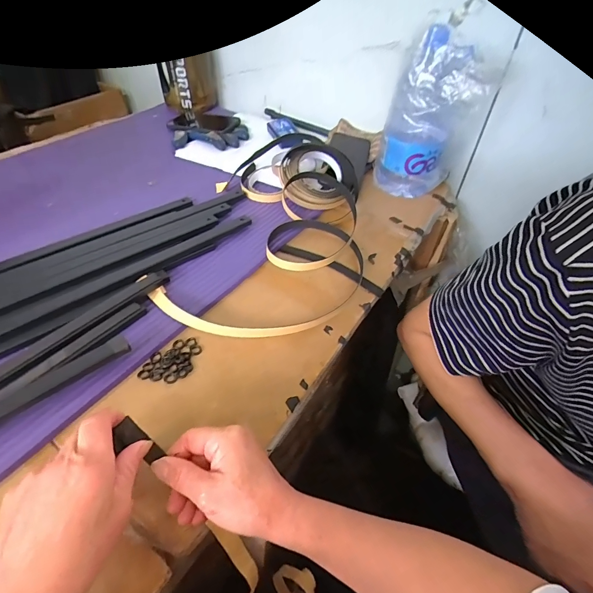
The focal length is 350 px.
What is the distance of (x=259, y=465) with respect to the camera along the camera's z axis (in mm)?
271

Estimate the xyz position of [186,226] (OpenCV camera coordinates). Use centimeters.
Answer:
(-17.0, -10.9, 54.6)

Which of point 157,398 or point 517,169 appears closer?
point 157,398

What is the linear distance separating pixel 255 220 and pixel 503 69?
0.474 meters

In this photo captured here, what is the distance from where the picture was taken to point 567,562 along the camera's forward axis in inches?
12.59

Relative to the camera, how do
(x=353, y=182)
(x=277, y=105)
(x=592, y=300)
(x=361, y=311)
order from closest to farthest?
1. (x=592, y=300)
2. (x=361, y=311)
3. (x=353, y=182)
4. (x=277, y=105)

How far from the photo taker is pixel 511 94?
2.016 feet

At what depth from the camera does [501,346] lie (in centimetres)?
38.2

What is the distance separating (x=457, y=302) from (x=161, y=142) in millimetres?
716

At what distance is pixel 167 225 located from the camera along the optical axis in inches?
21.77

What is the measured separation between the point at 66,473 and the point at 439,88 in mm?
635

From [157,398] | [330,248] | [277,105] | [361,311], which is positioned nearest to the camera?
[157,398]

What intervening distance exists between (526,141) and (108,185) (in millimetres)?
758

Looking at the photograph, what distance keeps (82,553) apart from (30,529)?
0.109 feet

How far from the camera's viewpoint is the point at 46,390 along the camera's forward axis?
34.2 centimetres

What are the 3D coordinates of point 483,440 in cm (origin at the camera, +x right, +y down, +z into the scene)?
(21.1, 16.2, 39.7)

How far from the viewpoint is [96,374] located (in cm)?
35.6

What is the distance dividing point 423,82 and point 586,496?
0.556 meters

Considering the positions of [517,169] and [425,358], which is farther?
[517,169]

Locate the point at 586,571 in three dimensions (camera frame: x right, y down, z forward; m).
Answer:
(0.256, 0.243, 0.311)

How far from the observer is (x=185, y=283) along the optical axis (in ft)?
1.546

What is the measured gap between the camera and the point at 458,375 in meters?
0.437

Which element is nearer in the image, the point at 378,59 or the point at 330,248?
the point at 330,248
